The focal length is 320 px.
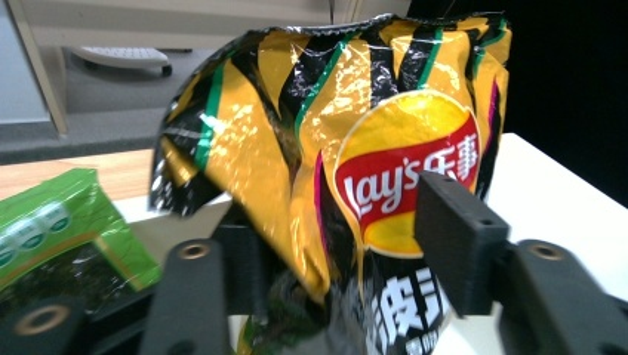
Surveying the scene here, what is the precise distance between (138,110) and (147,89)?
182 mm

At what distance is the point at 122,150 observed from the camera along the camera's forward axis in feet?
3.845

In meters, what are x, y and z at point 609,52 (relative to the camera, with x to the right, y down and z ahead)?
(0.861, -0.362, 0.927)

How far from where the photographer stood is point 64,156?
1104mm

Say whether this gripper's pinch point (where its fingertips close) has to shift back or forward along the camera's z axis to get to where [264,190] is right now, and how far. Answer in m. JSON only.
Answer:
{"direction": "back", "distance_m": 0.025}

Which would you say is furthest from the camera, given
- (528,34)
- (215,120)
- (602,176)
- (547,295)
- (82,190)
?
(528,34)

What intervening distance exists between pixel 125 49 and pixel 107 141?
59.6cm

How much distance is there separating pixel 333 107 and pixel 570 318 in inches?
2.79

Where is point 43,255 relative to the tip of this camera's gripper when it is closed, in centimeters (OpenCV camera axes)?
(-11.2, 2.3, 0.7)

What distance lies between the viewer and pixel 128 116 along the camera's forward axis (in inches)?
52.40

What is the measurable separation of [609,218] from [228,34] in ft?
4.120

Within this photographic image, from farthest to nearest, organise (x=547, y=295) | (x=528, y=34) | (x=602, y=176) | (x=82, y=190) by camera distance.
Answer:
(x=528, y=34)
(x=602, y=176)
(x=82, y=190)
(x=547, y=295)

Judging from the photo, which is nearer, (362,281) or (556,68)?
(362,281)

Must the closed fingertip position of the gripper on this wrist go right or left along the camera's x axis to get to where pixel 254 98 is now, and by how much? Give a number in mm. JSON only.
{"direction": "left", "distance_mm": 27}

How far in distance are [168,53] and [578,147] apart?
193.7 centimetres

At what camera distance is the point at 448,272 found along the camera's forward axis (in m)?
0.081

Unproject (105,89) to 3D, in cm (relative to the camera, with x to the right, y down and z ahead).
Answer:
(-93.4, -39.4, 143.1)

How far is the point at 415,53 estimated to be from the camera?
104 mm

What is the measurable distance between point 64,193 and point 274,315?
97 millimetres

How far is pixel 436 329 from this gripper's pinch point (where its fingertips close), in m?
0.060

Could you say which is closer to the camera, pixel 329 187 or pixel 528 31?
pixel 329 187

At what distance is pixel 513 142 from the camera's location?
506 mm

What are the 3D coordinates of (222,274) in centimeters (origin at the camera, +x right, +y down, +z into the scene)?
(-1.8, 2.0, 6.4)

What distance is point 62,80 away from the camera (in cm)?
133.3

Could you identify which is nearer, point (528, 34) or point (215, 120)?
point (215, 120)

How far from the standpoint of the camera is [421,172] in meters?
0.097

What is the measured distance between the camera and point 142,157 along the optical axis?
12.89 inches
